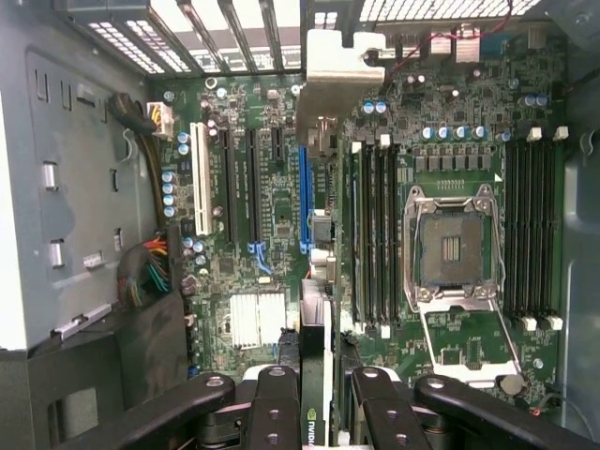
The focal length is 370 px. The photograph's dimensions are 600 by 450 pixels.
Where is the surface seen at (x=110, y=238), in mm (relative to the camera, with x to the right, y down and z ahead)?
(-119, 6, 232)

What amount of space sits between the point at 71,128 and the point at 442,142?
0.254 m

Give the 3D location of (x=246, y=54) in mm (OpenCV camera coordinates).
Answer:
(-36, -120, 252)

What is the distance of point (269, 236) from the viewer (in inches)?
11.77

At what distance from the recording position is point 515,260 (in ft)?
0.971

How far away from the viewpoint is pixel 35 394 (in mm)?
159

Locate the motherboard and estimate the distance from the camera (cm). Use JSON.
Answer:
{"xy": [252, 112], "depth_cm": 29.1}

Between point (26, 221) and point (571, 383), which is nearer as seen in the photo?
point (26, 221)

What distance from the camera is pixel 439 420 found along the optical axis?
0.090 meters

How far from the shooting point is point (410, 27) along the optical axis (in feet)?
0.843

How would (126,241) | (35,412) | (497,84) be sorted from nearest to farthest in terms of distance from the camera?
(35,412), (126,241), (497,84)

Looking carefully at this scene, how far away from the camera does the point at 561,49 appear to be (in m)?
0.283

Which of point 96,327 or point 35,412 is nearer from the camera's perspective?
point 35,412

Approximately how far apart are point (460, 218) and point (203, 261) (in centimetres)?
20.9

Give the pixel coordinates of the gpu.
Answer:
(313, 319)

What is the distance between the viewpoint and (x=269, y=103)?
0.290 m

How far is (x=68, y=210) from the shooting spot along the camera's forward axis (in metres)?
0.192

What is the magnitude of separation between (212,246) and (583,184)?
292 mm
